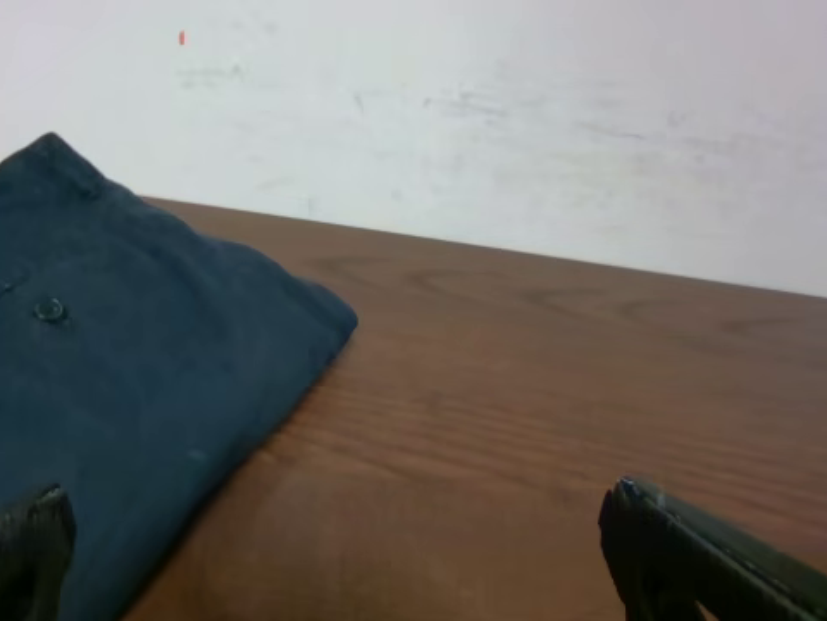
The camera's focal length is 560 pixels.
### Along the line the hand is pointing, how far ahead of the fingertips does the navy cloth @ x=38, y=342 lie? Report lengths in millimetres. Number only.
150

### does the gripper need to shift right to line up with the navy cloth
nope

